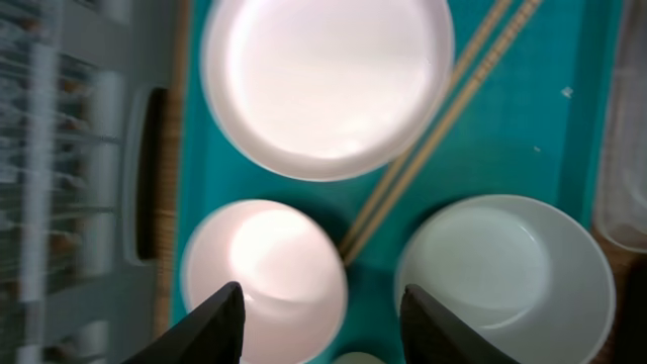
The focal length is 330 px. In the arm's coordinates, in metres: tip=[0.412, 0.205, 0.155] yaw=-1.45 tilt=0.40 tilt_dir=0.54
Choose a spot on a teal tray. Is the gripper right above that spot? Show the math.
Teal tray: pixel (520, 148)
Spot straight below the gripper: (357, 213)
Error right in the image ≈ 0.115 m
Error up in the image ≈ 0.051 m
Image right, in the arm's axes = (cos(yaw), sin(yaw)) = (cos(-1.45), sin(-1.45)) = (0.121, -0.993)
Image up, in the arm's axes = (-sin(yaw), cos(yaw)) = (0.993, 0.121)
Move = error right × image right + error up × image up = 0.115 × (0.121, -0.993) + 0.051 × (0.993, 0.121) = (0.065, -0.108) m
Goal = tip + move = (0.412, 0.205) + (0.065, -0.108) = (0.477, 0.097) m
Length of the move = √(0.065² + (-0.108)²) = 0.126 m
Lined up (within 0.02 m)? 0.126 ≥ 0.02, so no
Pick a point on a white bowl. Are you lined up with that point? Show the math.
White bowl: pixel (501, 257)
Spot straight below the gripper: (357, 213)
Error right in the image ≈ 0.104 m
Error up in the image ≈ -0.027 m
Image right, in the arm's axes = (cos(yaw), sin(yaw)) = (cos(-1.45), sin(-1.45)) = (0.121, -0.993)
Image up, in the arm's axes = (-sin(yaw), cos(yaw)) = (0.993, 0.121)
Move = error right × image right + error up × image up = 0.104 × (0.121, -0.993) + (-0.027) × (0.993, 0.121) = (-0.014, -0.107) m
Goal = tip + move = (0.412, 0.205) + (-0.014, -0.107) = (0.398, 0.098) m
Length of the move = √((-0.014)² + (-0.107)²) = 0.108 m
Lined up (within 0.02 m)? 0.108 ≥ 0.02, so no
